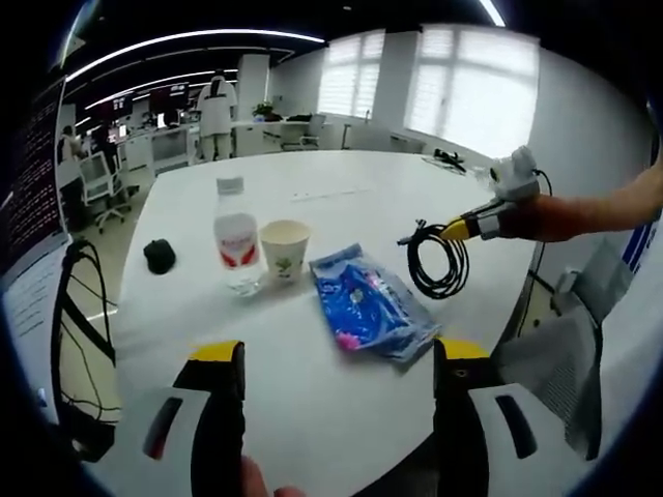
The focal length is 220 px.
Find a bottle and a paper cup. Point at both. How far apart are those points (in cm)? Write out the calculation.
Bottle: at (235, 227), depth ≈ 23.8 cm
Paper cup: at (284, 238), depth ≈ 30.9 cm
Difference across the image ≈ 4.4 cm
Depth difference = 30.9 - 23.8 = 7.1 cm
Straight-line distance = √(difference across the image² + depth difference²) = √(4.4² + 7.1²) = 8.4 cm
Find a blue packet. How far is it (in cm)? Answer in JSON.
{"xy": [374, 315], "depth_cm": 27.3}
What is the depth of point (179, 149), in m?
1.695
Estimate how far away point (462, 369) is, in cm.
7.2
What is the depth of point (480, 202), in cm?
89.1
